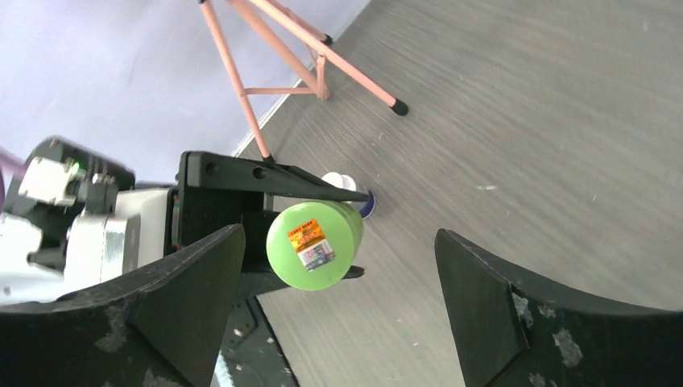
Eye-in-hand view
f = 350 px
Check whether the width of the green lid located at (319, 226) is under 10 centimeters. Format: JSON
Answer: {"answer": true}
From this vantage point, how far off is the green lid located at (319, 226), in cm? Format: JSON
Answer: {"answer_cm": 19.0}
